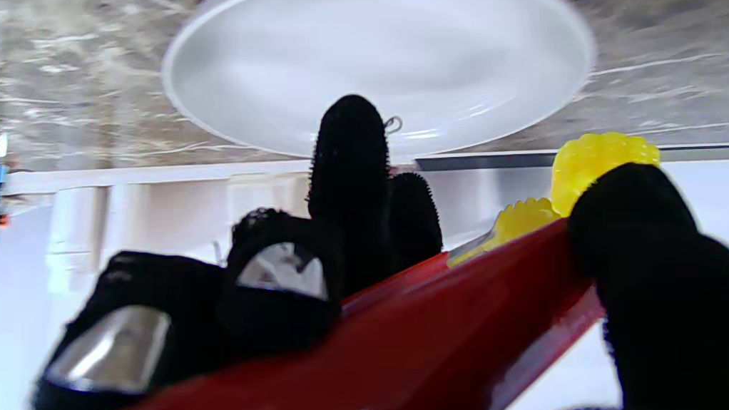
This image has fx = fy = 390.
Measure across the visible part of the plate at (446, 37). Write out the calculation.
Real size ~ 20.8 cm
Opposite edges: (165, 58), (593, 58)
Size in pixels = 593 - 165 = 428 px
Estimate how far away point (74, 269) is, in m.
0.679
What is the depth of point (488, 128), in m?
0.310
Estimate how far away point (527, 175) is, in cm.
57.9
